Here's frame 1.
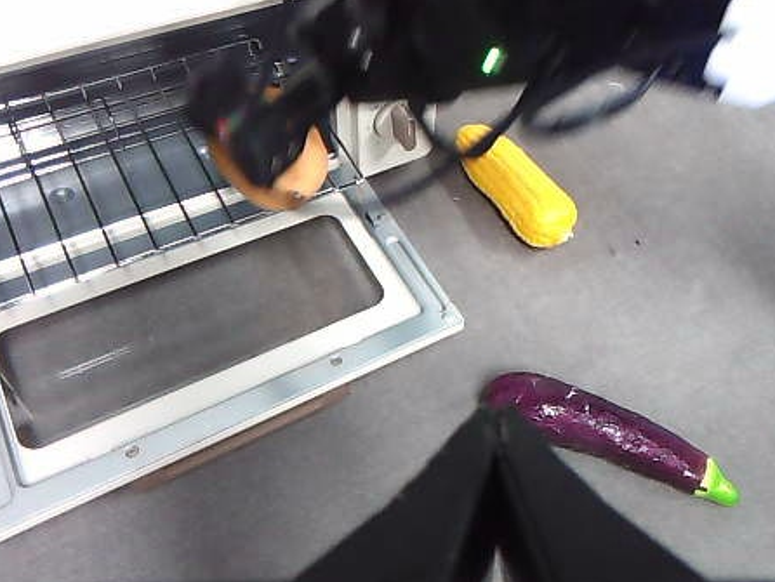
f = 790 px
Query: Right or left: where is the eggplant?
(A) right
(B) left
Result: (A)
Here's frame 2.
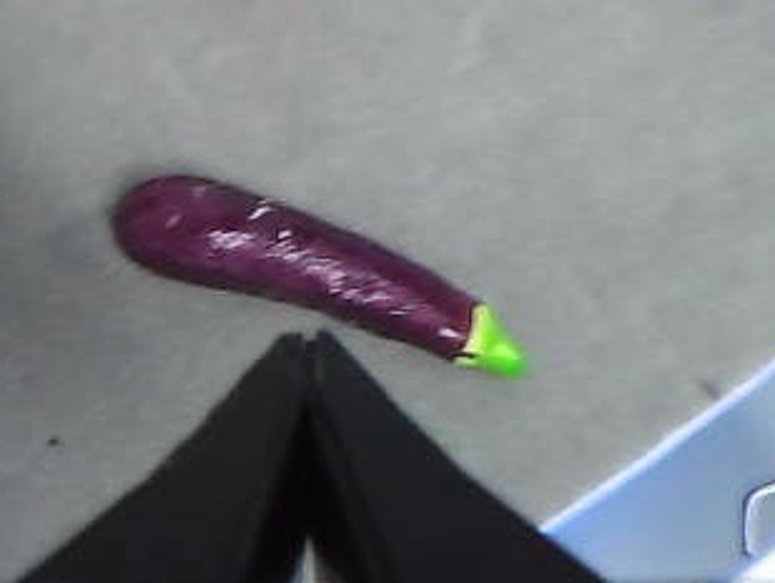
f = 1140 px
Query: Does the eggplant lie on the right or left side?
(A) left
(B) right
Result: (A)
